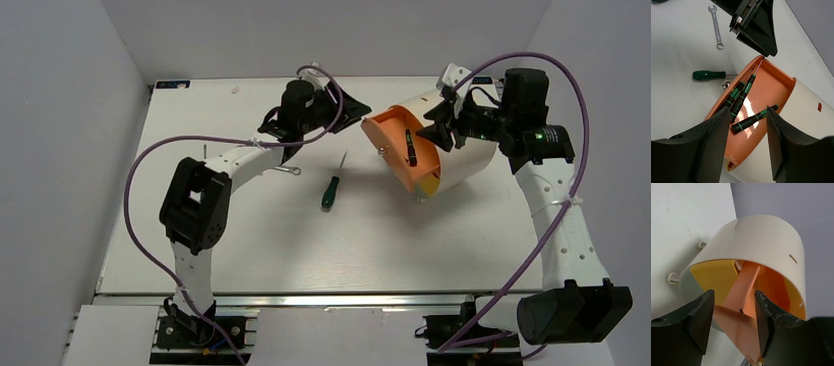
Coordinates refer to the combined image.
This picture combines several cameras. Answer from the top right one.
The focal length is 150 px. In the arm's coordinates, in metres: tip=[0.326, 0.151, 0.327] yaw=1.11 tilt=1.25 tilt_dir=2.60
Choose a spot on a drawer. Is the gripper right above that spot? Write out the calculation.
Drawer: at (765, 87)
Where the gripper would land: (733, 126)
Gap right in the image: about 0.061 m
Gap up in the image: about 0.081 m
Image right, in the arm's axes = (cos(yaw), sin(yaw)) = (cos(1.11), sin(1.11)) = (0.445, 0.896)
Image up, in the arm's axes = (-sin(yaw), cos(yaw)) = (-0.896, 0.445)
Move = gap right * image right + gap up * image up = 0.061 * (0.445, 0.896) + 0.081 * (-0.896, 0.445) = (-0.045, 0.091) m
Target = tip + move = (0.326, 0.151) + (-0.045, 0.091) = (0.281, 0.242) m
Distance to move = sqrt((-0.045)^2 + 0.091^2) = 0.102 m
Lined up (within 0.02 m)? 0.102 >= 0.02, so no
